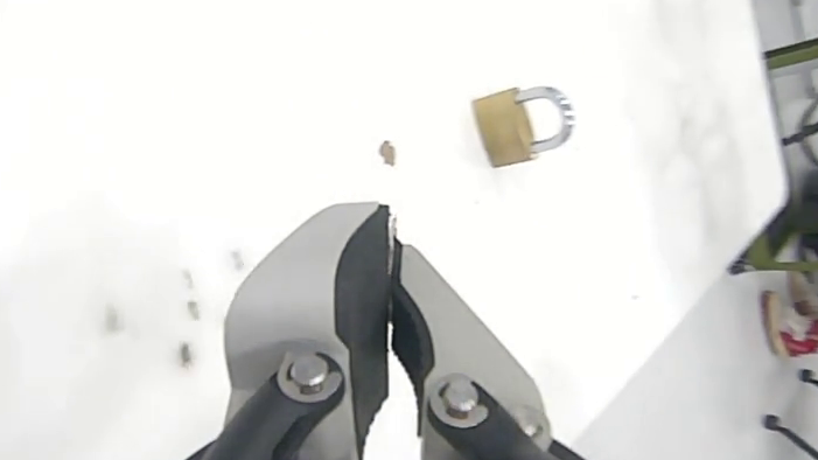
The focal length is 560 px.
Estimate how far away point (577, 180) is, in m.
0.414
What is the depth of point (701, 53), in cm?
55.0
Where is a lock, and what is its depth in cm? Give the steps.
Pixel: (504, 124)
Endpoints: (517, 89), (536, 155)
Size in the image = √((536 − 517)² + (155 − 89)²) = 69 px
Physical size ≈ 4.2 cm
Distance = focal length × physical size / size in the image = 560 × 4.2 / 69 = 34.1 cm
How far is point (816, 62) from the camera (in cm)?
243.0
